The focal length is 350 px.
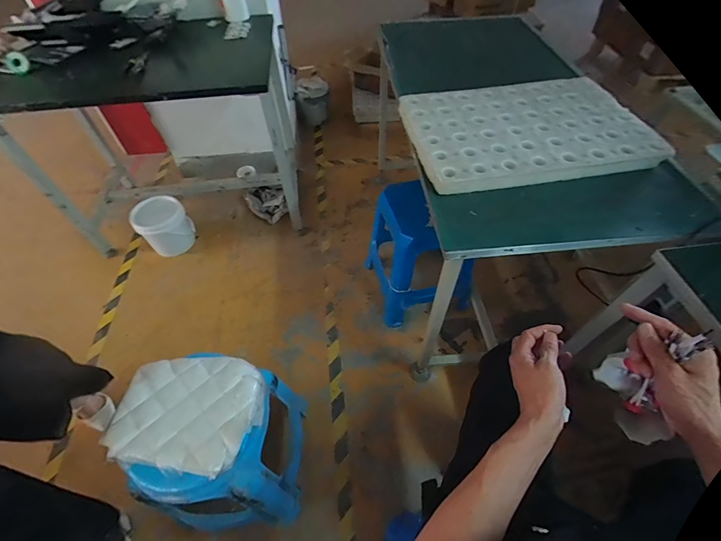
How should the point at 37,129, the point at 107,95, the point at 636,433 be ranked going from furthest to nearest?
the point at 37,129 > the point at 107,95 > the point at 636,433

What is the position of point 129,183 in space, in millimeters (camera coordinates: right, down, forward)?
(-1203, -450, 1818)

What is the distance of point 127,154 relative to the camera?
1755 millimetres

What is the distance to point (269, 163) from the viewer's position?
180.1 centimetres

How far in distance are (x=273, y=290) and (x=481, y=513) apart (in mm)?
1270

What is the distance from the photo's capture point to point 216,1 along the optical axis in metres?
1.303

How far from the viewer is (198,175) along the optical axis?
6.208 feet

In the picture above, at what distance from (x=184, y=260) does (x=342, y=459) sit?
1.096 meters

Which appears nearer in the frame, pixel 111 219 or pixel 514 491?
pixel 514 491

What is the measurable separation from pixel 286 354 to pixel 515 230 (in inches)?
36.28

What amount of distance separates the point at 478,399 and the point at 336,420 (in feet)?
2.081

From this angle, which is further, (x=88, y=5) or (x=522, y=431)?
(x=88, y=5)

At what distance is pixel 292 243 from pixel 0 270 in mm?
1678

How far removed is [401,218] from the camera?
3.684 feet

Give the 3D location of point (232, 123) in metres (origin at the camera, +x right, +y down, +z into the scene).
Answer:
(-0.640, -0.733, 1.748)

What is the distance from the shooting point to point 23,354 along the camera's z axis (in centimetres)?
75.1

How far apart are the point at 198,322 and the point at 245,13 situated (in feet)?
4.078

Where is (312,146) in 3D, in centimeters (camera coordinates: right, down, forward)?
(-29.8, -77.5, 217.9)

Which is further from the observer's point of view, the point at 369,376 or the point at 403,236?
the point at 369,376

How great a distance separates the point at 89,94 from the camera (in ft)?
3.463

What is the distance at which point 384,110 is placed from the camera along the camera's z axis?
5.675ft

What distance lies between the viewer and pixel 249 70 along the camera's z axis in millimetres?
1504

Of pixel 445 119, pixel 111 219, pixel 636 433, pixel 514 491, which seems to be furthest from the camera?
pixel 111 219
